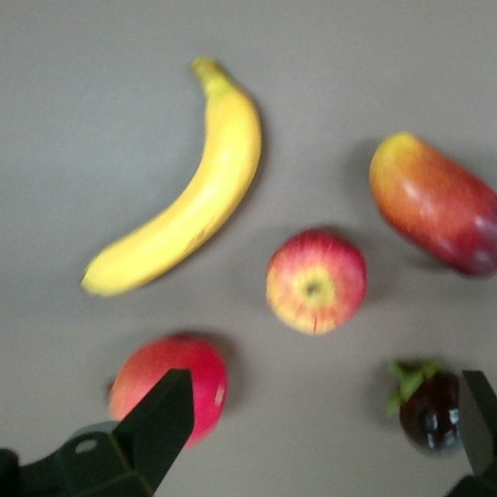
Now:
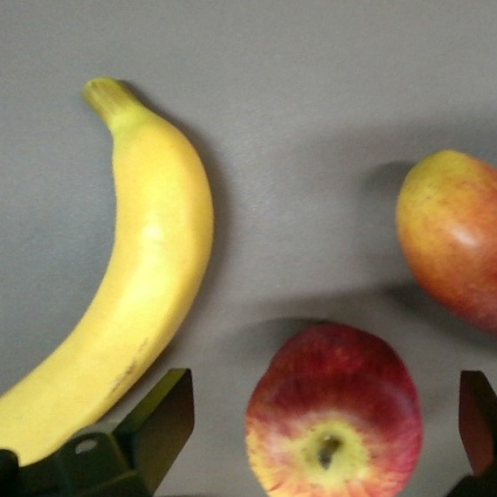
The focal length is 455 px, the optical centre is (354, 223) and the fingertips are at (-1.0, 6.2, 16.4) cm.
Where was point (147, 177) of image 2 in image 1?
[226, 123]
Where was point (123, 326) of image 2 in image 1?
[200, 207]
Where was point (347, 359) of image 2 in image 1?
[330, 240]
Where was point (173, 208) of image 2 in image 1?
[239, 144]
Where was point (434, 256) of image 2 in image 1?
[387, 192]
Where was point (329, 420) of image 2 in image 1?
[315, 270]
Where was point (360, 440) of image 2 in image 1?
[330, 285]
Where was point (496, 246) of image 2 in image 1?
[421, 189]
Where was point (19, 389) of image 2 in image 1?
[132, 237]
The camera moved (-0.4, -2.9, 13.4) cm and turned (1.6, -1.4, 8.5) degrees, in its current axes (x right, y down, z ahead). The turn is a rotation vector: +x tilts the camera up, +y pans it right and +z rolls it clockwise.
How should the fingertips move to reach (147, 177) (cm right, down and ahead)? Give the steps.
In image 1: (226, 123)
Lens distortion: small
With the camera's turn undone = (226, 123) rotated by (-1.6, 1.4, -8.5) degrees = (226, 156)
Shift in x = 226 - 147 = 79 px
Pixels from centre = 226 - 354 = -128 px
Depth = (focal length × move right - pixels from centre × move ahead) / shift = (455 × (-0.4) - (-128) × 13.4) / 79 = (-182 - (-1715.2)) / 79 = 1533.2 / 79 = 19.4 cm
Right of the camera = (x - centre x) × depth / focal length = (147 - 354) × 19.4 / 455 = -8.8 cm
Down from the camera = (y - centre y) × depth / focal length = (177 - 223) × 19.4 / 455 = -2.0 cm
Offset = (right, down, depth) - fingertips = (-8.8, -2.0, 19.4) - (-1.0, 6.2, 16.4) = (-7.8, -8.2, 3.0) cm
Between the fingers? no
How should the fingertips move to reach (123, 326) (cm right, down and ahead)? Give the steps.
In image 1: (200, 207)
Lens distortion: small
With the camera's turn undone = (200, 207) rotated by (-1.6, 1.4, -8.5) degrees = (213, 242)
Shift in x = 213 - 123 = 90 px
Pixels from centre = 213 - 354 = -141 px
Depth = (focal length × move right - pixels from centre × move ahead) / shift = (455 × (-0.4) - (-141) × 13.4) / 90 = (-182 - (-1889.4)) / 90 = 1707.4 / 90 = 19.0 cm
Right of the camera ≈ -9.8 cm
Down from the camera ≈ 4.4 cm
Offset = (right, down, depth) - fingertips = (-9.8, 4.4, 19.0) - (-1.0, 6.2, 16.4) = (-8.8, -1.8, 2.6) cm
Between the fingers? no
